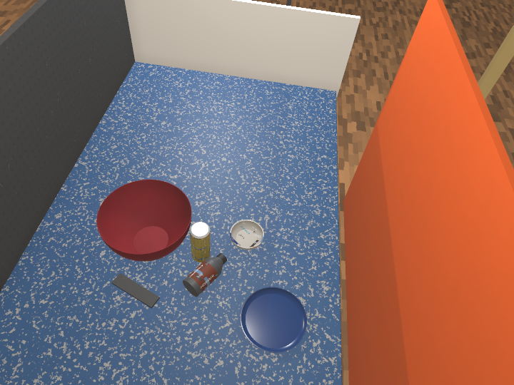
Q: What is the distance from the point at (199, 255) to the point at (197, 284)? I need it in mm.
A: 91 mm
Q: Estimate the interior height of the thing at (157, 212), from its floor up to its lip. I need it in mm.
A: 130 mm
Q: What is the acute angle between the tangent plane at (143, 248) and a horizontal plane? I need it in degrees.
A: 0 deg
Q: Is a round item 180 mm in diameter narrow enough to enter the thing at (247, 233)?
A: no
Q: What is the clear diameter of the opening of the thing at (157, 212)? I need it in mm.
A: 244 mm
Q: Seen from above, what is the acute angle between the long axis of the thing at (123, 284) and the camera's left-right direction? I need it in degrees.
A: 29 deg
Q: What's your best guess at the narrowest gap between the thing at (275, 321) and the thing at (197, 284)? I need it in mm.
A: 98 mm
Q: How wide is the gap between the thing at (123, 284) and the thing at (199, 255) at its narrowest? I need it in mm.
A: 140 mm
